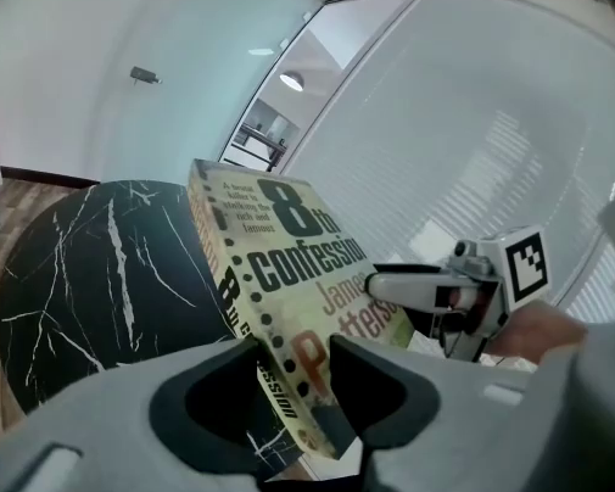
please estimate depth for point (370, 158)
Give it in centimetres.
Looks like 61.6 centimetres.

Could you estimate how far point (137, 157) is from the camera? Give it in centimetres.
100.3 centimetres or so.

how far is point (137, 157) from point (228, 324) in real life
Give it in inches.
62.8 inches or so.

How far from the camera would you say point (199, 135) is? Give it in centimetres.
That's 122.4 centimetres.

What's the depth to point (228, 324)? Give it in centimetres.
It's 30.3 centimetres away.

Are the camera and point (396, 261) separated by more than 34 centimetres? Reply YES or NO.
YES.

